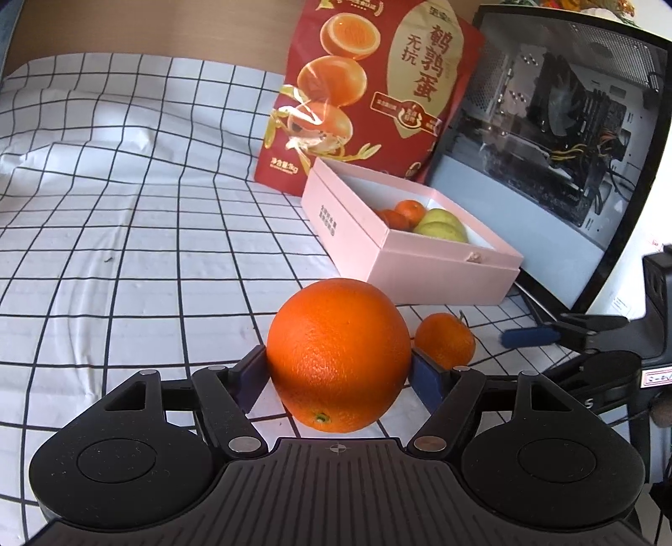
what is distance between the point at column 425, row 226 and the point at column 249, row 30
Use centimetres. 37.2 centimetres
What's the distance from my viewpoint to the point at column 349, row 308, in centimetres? 11.8 centimetres
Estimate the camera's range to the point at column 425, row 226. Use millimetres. 339 millimetres
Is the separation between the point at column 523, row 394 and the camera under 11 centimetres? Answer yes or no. yes
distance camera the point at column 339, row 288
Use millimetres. 127 millimetres
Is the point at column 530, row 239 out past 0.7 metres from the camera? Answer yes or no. no
